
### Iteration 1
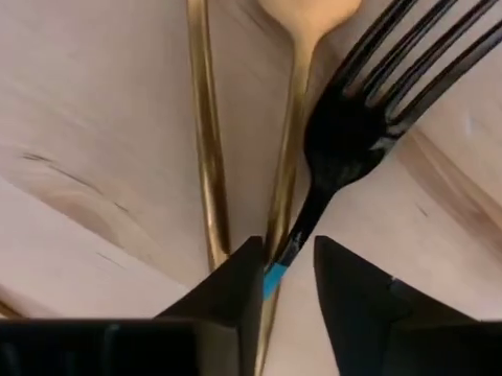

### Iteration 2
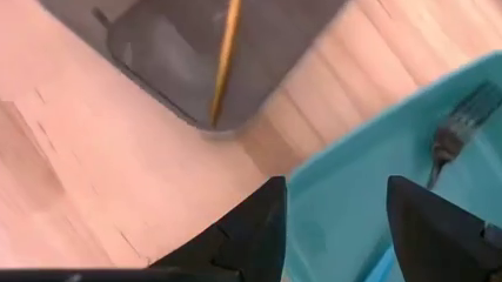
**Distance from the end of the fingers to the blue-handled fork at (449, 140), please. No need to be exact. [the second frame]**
0.19 m

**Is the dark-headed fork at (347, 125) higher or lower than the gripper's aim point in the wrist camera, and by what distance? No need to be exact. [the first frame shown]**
up by 0.04 m

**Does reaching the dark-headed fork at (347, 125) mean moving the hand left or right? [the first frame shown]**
right

